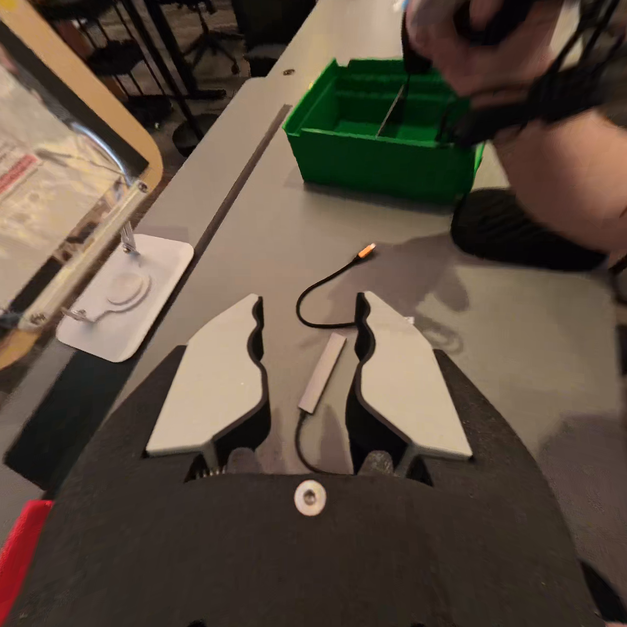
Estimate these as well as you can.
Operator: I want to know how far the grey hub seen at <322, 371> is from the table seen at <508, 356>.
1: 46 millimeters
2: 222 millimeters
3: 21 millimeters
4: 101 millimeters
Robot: 2: 222 millimeters
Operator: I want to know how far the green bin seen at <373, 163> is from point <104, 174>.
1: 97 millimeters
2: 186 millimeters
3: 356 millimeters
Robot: 3: 356 millimeters
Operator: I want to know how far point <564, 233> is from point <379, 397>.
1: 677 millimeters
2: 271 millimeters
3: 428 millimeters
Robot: 3: 428 millimeters
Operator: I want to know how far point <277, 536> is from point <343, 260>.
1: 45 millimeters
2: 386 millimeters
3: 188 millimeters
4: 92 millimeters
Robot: 2: 386 millimeters
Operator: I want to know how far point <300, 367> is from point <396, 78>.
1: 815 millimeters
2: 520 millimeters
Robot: 2: 520 millimeters
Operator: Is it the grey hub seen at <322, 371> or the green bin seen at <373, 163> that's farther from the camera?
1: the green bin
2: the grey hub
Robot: 1: the green bin
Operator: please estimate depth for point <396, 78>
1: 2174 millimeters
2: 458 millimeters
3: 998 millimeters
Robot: 2: 458 millimeters
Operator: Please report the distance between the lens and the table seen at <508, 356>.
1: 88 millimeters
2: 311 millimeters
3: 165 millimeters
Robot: 2: 311 millimeters
